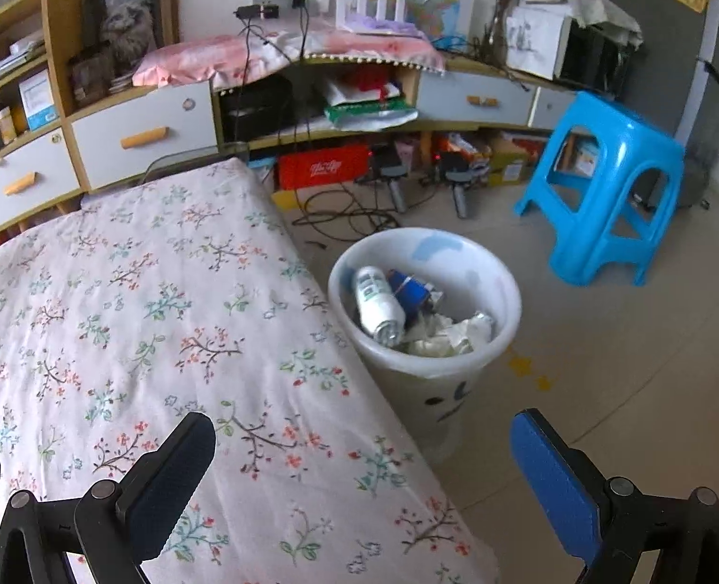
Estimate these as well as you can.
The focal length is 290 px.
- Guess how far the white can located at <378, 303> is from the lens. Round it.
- 12 in
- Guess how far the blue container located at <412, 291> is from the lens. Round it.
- 15 in
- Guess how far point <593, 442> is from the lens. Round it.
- 18 in
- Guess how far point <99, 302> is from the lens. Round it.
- 11 in
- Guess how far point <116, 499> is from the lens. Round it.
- 2 in
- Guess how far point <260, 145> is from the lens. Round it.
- 31 in
